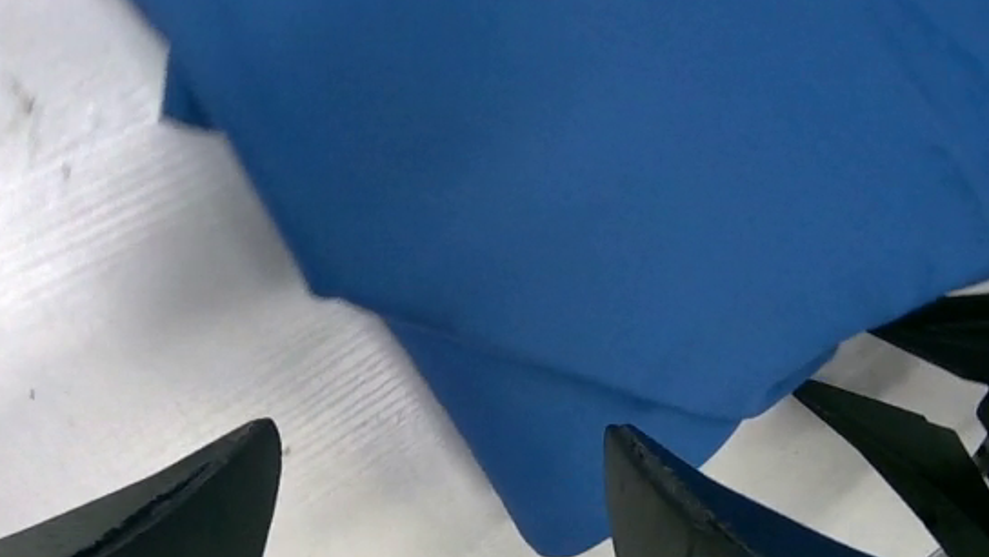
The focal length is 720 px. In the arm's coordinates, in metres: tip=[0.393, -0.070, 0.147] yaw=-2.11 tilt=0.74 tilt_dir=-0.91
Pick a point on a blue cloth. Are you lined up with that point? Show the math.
Blue cloth: at (626, 157)
Going straight down, the gripper lands at: (348, 333)
Offset right in the image ≈ 0.073 m
Offset up in the image ≈ 0.063 m
Image right, in the arm's axes = (cos(yaw), sin(yaw)) = (cos(-2.11), sin(-2.11)) = (-0.513, -0.858)
Image up, in the arm's axes = (-sin(yaw), cos(yaw)) = (0.858, -0.513)
Move = offset right × image right + offset up × image up = 0.073 × (-0.513, -0.858) + 0.063 × (0.858, -0.513) = (0.017, -0.095) m
New position = tip + move = (0.393, -0.070) + (0.017, -0.095) = (0.410, -0.165) m
Length of the move = √(0.017² + (-0.095)²) = 0.097 m
Lined up (within 0.02 m)? 0.097 ≥ 0.02, so no
